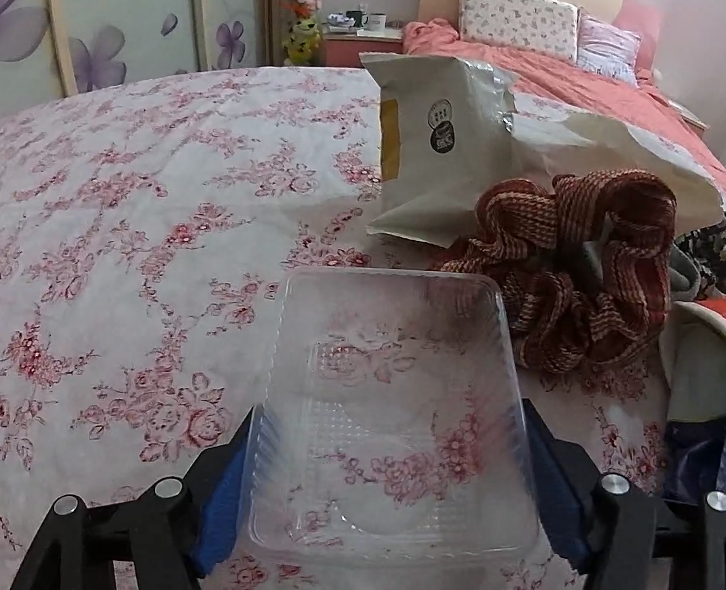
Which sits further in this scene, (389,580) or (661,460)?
(661,460)

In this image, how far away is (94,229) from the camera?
19.5cm

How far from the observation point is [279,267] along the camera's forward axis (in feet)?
0.58

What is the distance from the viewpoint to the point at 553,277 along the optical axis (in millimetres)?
124

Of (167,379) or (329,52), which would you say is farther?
(329,52)

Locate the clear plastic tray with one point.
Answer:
[396,409]

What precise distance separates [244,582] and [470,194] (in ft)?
0.57

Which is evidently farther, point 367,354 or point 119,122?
point 119,122

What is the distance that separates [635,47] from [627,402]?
8.414 feet

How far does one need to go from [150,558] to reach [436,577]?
0.277 ft

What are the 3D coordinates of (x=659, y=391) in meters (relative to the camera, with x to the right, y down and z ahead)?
(0.135, 0.044, 0.137)

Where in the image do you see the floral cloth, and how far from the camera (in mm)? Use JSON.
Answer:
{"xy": [79, 251], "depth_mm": 182}

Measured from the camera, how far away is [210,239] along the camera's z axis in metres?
0.19

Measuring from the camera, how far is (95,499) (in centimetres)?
10.1

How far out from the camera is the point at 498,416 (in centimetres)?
10.9

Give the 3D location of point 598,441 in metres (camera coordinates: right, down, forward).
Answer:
(0.090, 0.056, 0.123)

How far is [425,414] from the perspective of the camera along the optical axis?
5.14 inches

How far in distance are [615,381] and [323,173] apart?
0.20m

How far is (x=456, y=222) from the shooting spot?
0.17 m
